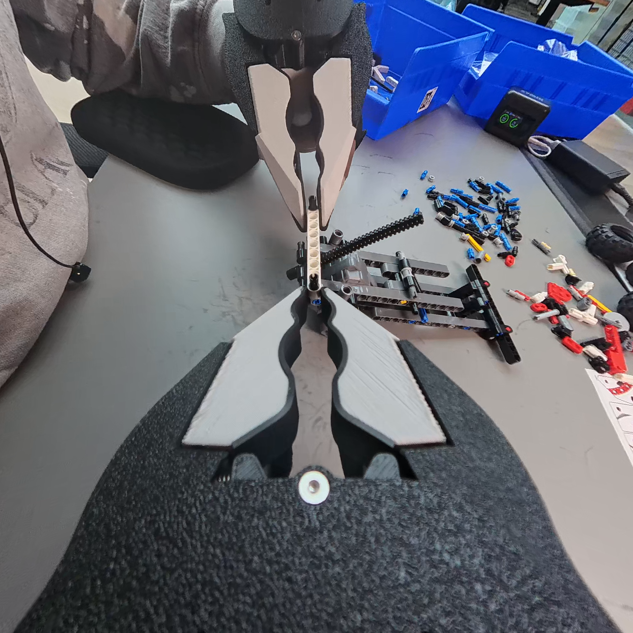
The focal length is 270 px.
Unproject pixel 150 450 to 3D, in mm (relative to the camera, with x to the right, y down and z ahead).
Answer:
(-39, 31, 62)

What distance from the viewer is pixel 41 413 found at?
150 mm

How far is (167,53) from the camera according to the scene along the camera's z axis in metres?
0.25

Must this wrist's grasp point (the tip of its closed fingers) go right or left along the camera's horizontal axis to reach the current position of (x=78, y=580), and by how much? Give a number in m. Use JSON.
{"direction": "left", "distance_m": 0.039}

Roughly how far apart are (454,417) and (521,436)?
18.2 centimetres

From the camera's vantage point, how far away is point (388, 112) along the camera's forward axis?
343mm

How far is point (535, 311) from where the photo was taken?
0.873 feet

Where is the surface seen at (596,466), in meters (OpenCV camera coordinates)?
(0.205, 0.110, 0.195)

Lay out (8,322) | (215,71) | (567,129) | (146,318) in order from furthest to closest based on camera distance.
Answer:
(567,129), (215,71), (146,318), (8,322)

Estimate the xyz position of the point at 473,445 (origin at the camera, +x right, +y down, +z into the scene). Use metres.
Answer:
(0.038, 0.031, 0.063)

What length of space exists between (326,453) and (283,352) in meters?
0.11

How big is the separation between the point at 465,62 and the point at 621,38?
5.70 metres

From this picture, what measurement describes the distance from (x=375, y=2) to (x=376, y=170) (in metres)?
0.38

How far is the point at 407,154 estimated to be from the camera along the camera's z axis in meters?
0.38

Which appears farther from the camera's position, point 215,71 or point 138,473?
point 215,71

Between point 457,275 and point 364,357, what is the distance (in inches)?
9.08

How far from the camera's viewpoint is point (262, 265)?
233 millimetres

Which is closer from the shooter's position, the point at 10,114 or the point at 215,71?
the point at 10,114

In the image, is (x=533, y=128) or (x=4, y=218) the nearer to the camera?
(x=4, y=218)

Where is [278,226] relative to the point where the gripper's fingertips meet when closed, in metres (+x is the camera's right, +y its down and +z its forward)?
(-0.038, -0.074, 0.108)

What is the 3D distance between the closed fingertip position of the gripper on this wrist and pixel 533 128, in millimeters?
551

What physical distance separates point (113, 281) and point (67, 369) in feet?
0.23

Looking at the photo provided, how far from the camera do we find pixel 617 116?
3.28 metres

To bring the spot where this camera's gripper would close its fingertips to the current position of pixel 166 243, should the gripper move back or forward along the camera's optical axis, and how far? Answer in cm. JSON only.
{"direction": "forward", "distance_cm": 7.2}

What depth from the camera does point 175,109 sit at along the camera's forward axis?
294 mm

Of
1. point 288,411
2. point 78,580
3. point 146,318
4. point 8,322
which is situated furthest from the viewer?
point 146,318

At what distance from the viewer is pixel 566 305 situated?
27.9 cm
